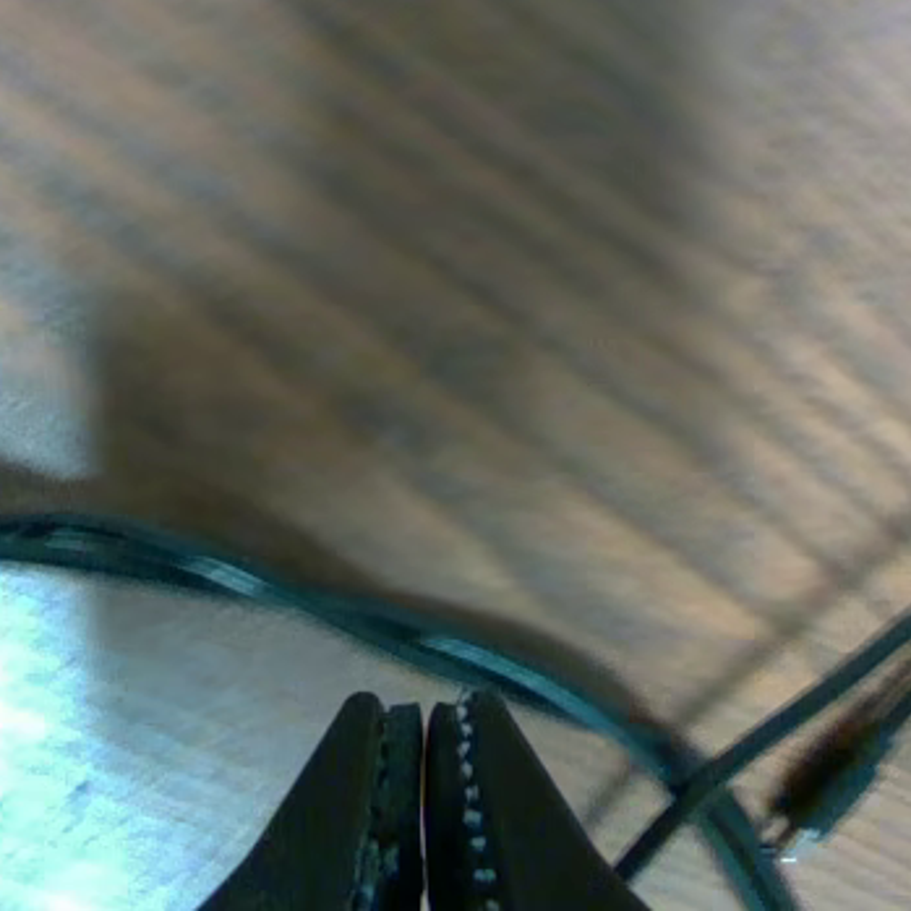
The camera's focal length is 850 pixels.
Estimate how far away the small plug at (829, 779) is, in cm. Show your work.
True size ≈ 3.1 cm
Endpoints: (770, 845), (874, 731)
Apparent size = √((874 - 770)² + (845 - 731)²) = 154 px
Distance from the camera = focal length · true size / apparent size = 850 · 3.1 / 154 = 17.1 cm
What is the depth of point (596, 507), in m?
0.147
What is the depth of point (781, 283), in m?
0.154
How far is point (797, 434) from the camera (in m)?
0.158
